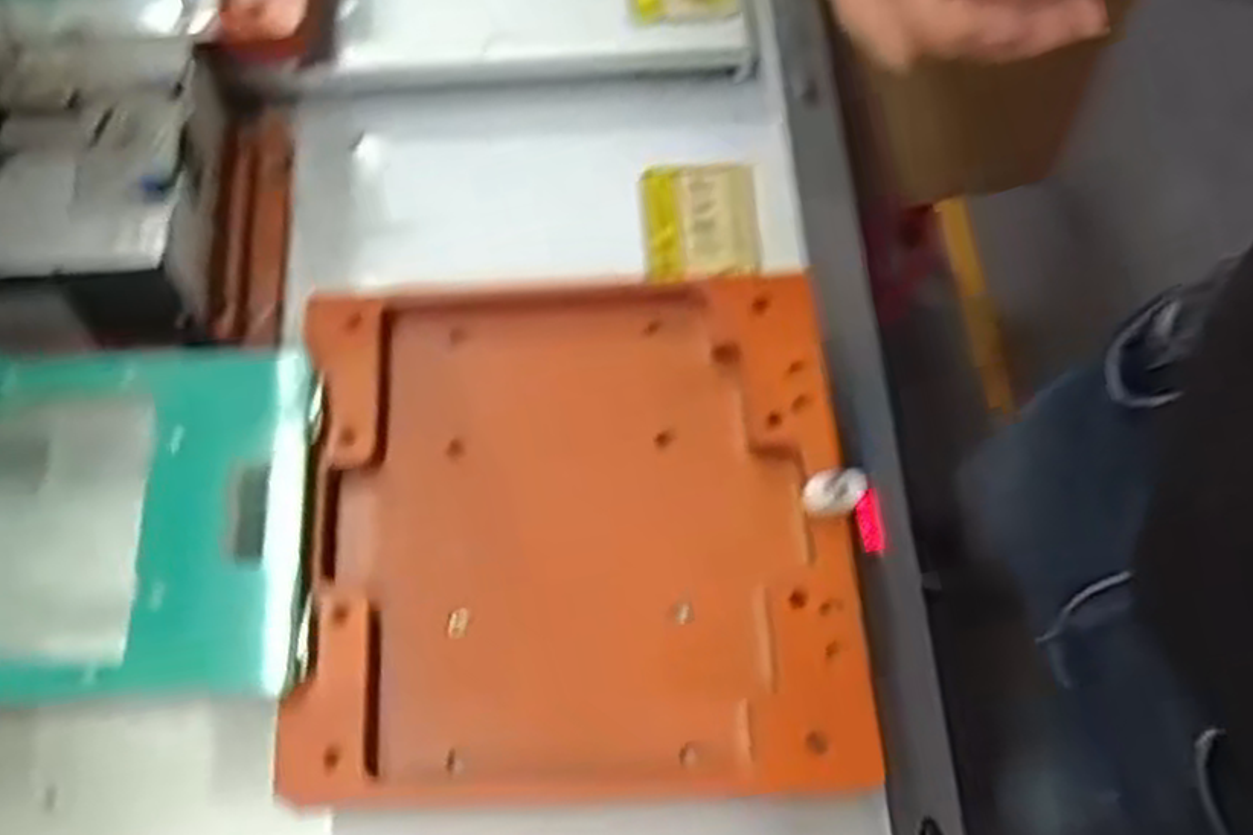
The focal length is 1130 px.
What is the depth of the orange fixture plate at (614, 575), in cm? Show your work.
Edges: (278, 710), (879, 710)
Physical size ≈ 22.1 cm
Size in pixels = 879 - 278 = 601 px
Distance = focal length × physical size / size in pixels = 1130 × 22.1 / 601 = 41.6 cm
